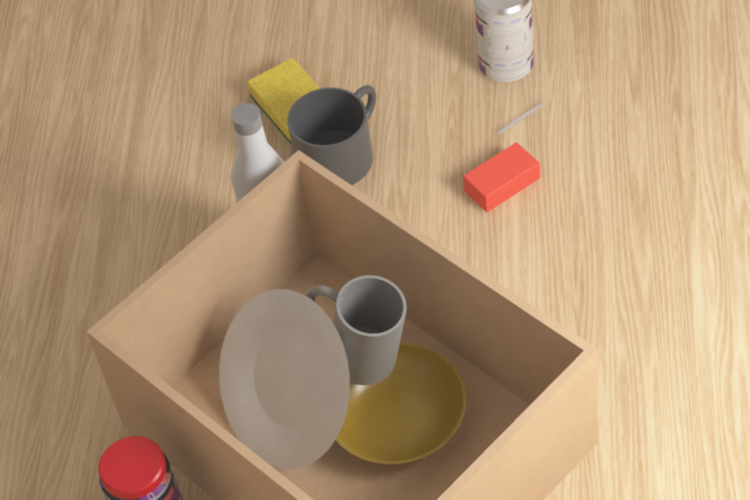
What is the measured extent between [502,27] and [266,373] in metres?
0.51

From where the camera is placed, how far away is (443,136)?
6.863ft

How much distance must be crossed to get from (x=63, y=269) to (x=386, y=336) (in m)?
0.46

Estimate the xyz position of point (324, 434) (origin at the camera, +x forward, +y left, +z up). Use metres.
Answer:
(1.783, 0.050, -0.185)

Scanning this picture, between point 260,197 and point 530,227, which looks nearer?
point 260,197

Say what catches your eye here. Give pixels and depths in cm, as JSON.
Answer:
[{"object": "bowl", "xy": [405, 409], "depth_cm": 185.7}, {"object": "plate", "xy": [284, 379], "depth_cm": 182.9}]

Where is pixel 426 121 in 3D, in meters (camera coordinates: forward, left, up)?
(2.108, -0.061, 0.152)

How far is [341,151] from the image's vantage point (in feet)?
6.59

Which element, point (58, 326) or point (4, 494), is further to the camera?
point (58, 326)

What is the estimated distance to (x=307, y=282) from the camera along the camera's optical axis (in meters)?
1.98

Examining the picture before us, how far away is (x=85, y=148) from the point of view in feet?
7.00

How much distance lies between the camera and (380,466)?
71.76 inches

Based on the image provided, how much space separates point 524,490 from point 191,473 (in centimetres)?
34.4

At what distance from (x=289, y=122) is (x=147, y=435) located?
0.41 metres

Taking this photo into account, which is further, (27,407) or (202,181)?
(202,181)

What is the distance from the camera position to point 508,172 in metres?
2.01

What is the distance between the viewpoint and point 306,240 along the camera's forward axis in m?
1.96

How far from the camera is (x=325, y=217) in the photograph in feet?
6.27
